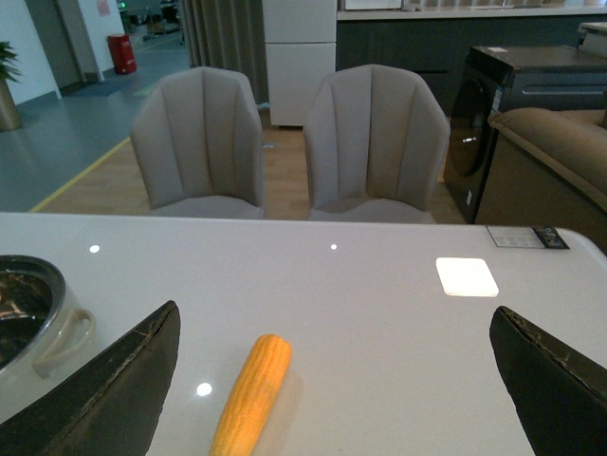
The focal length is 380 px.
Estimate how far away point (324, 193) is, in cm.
132.1
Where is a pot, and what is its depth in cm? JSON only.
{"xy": [47, 334], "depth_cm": 37.1}
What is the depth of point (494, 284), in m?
0.642
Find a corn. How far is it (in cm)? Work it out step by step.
Pixel: (253, 393)
Opposite edges: (232, 390), (271, 407)
Apparent span = √((271 − 232)² + (407 − 390)²) = 43 px
Actual span ≈ 4.7 cm
Depth = focal length × actual span ÷ apparent span = 380 × 4.7 ÷ 43 = 41.5 cm
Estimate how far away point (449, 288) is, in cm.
63.4
